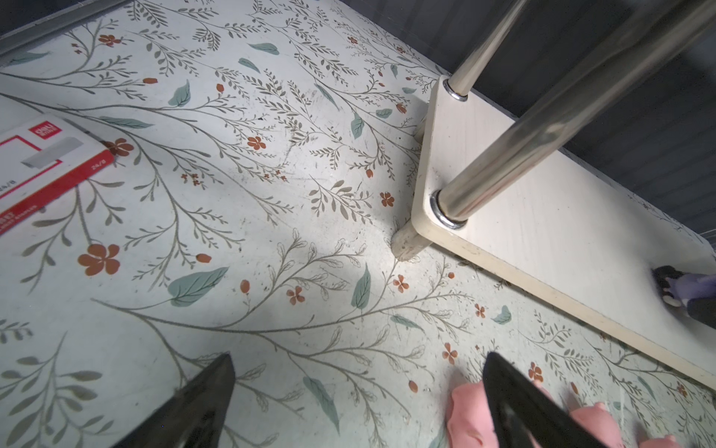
How far is point (231, 322) from where the picture was taken? (Unit: millimeters) Answer in JSON.
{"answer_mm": 152}

Estimate the real-world distance between point (172, 182) and point (489, 333). (Unit: millimeters) Answer in JSON.
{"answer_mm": 277}

How far does point (628, 291) sit from point (231, 322)? (Unit: millimeters) Answer in JSON.
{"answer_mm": 323}

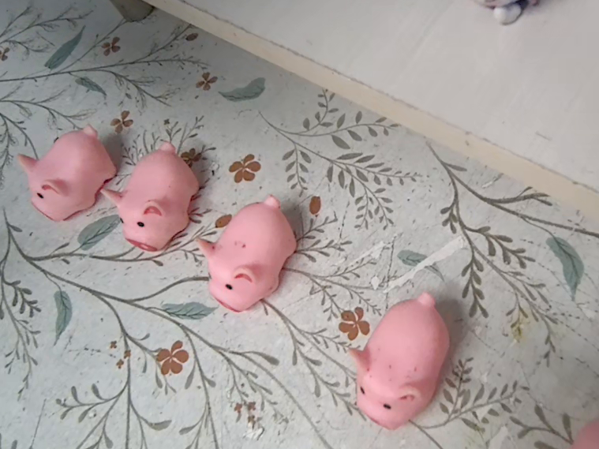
How far is point (297, 150) from where the picture was taken? (Unit: millimeters) Answer in JSON.
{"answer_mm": 288}

Estimate the real-world distance between point (37, 383) and point (48, 317). (Unit: millimeters) Answer in JSON.
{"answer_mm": 31}

How far does point (266, 245) sit from point (101, 60)? (Unit: millimeters) Answer in JSON.
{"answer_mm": 201}

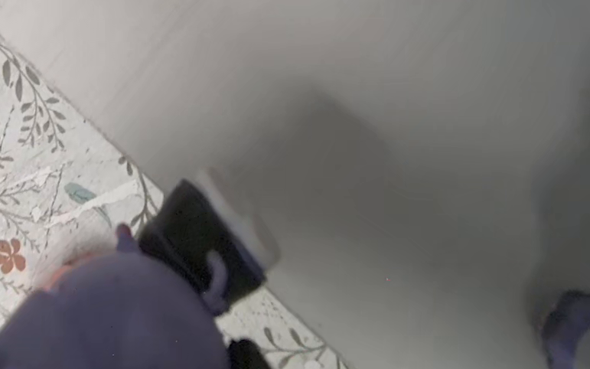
How far is point (497, 223) from where the picture was taken? (Unit: millimeters) Answer in JSON.
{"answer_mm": 191}

Estimate the real-world distance between point (180, 336) and point (132, 57). (Unit: millimeters) Answer in JSON.
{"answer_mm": 84}

How far does point (77, 199) sit from point (258, 186)? (Unit: millimeters) Answer in JSON.
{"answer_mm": 87}

